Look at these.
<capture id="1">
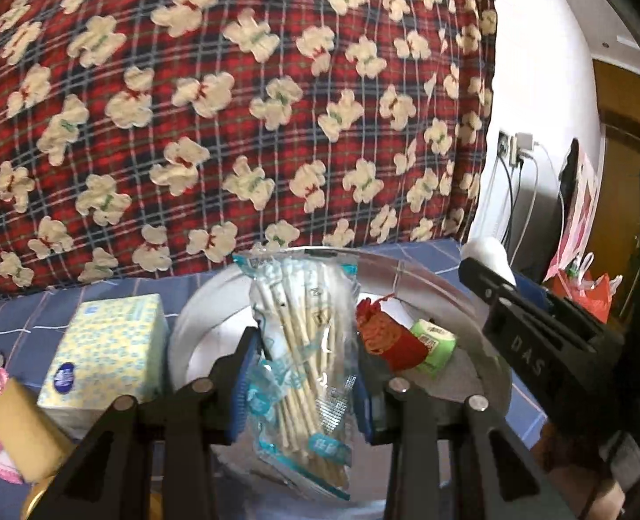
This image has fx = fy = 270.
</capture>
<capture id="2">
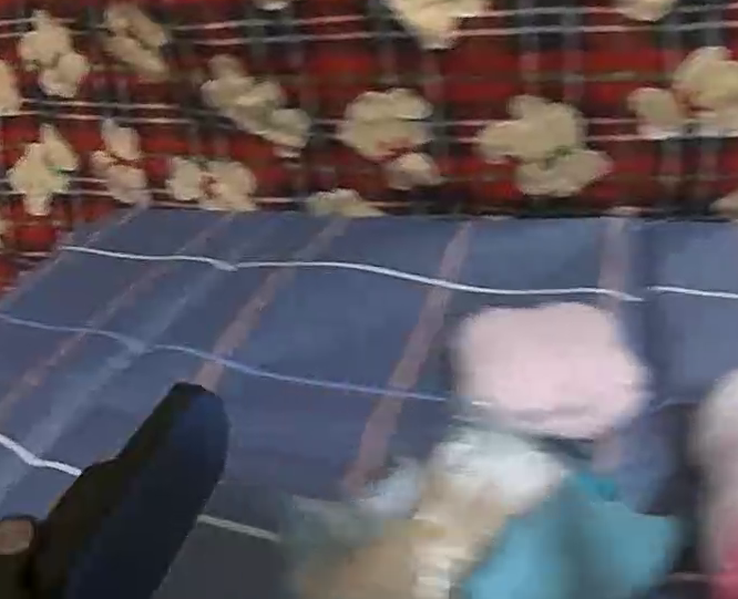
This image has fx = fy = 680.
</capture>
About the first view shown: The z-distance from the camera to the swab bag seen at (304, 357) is 10.1 cm.
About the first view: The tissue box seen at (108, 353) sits 14.1 cm from the camera.
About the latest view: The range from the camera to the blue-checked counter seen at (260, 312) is 36.1 cm.
